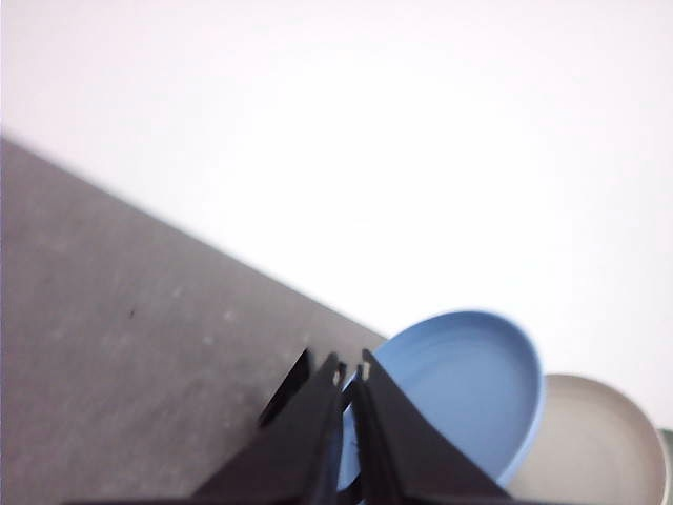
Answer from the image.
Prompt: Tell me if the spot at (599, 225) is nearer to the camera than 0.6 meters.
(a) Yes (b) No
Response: b

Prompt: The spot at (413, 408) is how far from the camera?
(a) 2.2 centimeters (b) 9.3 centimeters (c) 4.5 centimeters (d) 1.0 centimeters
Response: b

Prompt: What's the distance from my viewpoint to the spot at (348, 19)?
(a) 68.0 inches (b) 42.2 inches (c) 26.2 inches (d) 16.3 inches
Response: c

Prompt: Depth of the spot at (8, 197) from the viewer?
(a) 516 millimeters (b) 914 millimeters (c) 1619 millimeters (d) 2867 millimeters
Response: a

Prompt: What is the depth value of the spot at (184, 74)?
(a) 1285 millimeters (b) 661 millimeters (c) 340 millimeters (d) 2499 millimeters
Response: b

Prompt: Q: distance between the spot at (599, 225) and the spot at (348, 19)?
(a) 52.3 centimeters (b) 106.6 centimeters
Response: a

